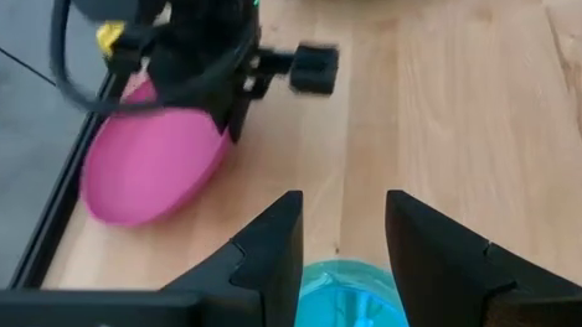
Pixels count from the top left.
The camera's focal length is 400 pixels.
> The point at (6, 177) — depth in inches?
~77.7in
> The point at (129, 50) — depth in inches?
~11.8in
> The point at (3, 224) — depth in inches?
~71.4in
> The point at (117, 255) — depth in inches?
~15.5in
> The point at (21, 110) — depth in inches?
~87.9in
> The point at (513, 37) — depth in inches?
~14.2in
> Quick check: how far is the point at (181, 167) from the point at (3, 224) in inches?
~72.5in
